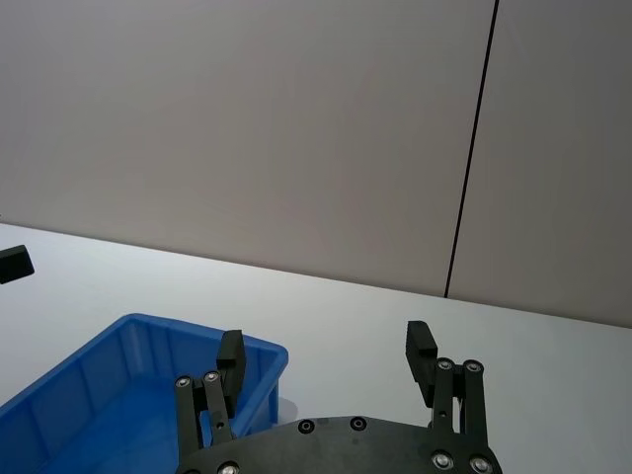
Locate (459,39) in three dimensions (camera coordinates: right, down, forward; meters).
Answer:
(0.168, -0.231, 0.449)

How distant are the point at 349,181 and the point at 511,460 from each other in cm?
37.1

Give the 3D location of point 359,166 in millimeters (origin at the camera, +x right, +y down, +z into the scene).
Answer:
(62, -99, 540)

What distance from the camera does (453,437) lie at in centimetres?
9.7

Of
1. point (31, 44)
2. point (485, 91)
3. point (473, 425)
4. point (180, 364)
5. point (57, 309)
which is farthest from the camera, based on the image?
point (31, 44)

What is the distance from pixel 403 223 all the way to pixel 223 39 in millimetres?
359

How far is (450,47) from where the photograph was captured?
0.455m

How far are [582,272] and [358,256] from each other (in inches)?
11.59

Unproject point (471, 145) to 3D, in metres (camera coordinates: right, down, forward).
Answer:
(0.198, -0.117, 0.490)

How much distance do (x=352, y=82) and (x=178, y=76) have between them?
0.861 feet

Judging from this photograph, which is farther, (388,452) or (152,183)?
(152,183)

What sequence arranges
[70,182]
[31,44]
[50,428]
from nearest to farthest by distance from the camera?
[50,428] → [31,44] → [70,182]

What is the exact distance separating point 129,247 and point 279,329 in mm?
369

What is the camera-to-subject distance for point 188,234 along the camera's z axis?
0.672 m

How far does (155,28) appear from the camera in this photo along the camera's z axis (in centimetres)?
55.1

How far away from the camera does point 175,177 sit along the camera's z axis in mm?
635

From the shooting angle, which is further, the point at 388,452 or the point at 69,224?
the point at 69,224

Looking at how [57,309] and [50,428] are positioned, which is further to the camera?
[57,309]

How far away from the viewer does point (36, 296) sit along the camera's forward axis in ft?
1.797

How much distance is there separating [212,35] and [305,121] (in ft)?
0.579

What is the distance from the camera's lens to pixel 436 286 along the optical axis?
22.48 inches

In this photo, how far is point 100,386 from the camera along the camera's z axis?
362 millimetres

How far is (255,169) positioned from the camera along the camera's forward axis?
0.589m
